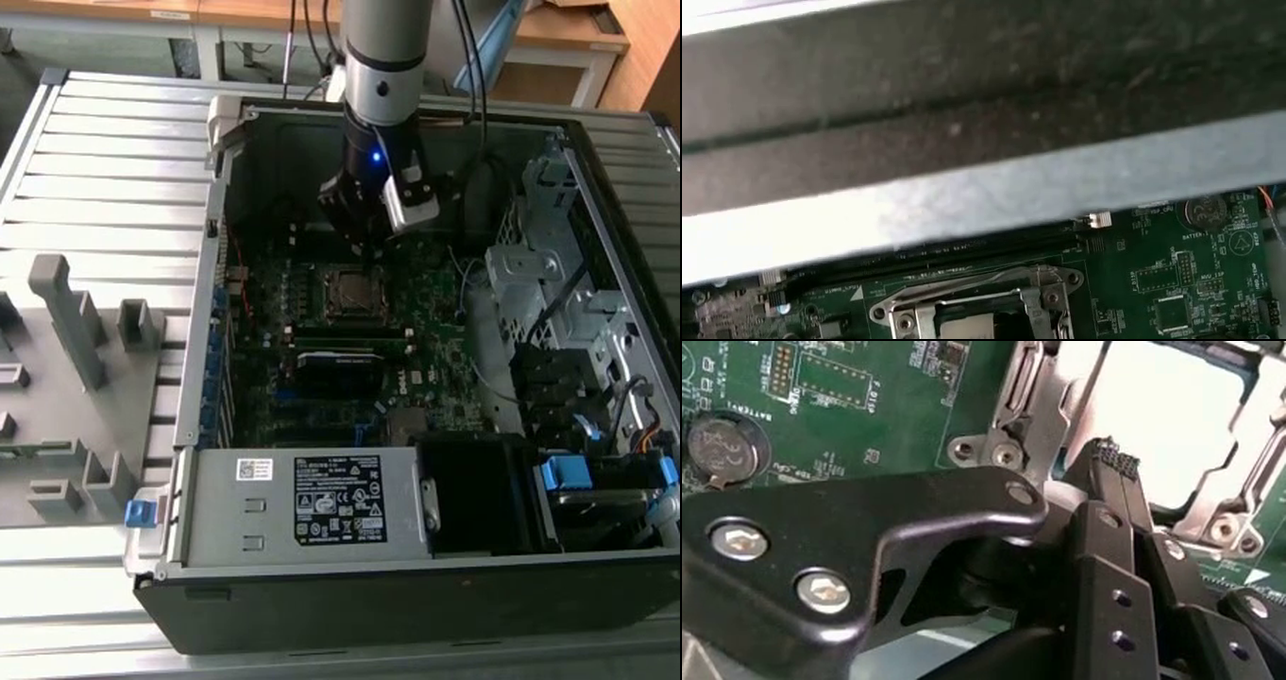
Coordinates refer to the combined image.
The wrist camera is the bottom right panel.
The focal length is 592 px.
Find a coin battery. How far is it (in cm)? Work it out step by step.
Location: (722, 445)
Opposite edges: (696, 416), (754, 475)
Apparent span = √((754 − 696)² + (475 − 416)²) = 83 px
Actual span ≈ 2.2 cm
Depth = focal length × actual span ÷ apparent span = 592 × 2.2 ÷ 83 = 15.7 cm
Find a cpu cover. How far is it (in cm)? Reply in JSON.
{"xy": [1038, 381], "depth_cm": 16.0}
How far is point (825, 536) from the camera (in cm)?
8.1
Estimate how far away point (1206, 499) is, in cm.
17.4
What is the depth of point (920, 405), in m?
0.169
